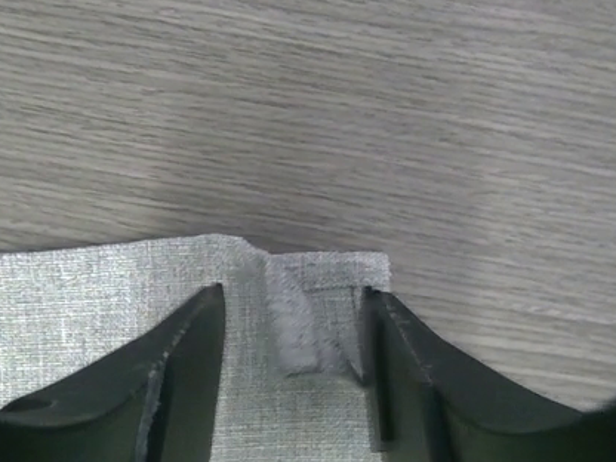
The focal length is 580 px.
### Taking depth into account, what's the distance between the napkin @ [52, 326] and the surface at [74, 317] in mm? Format: JSON
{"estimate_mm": 7}

### The surface at [461, 216] and the surface at [519, 219]: distance in mm? Format: JSON
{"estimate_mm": 17}

### Distance of the napkin @ [52, 326] from the lens in mm? Format: JSON
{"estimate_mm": 160}

### depth of the surface at [74, 317]
Measure in mm. Format: JSON
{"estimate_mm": 161}

### From where this photo was taken, how far away is the surface at [613, 159] in mm? Format: JSON
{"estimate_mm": 173}

### Estimate the camera's range to the surface at [533, 385]. Measure in mm. Format: JSON
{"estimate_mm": 168}

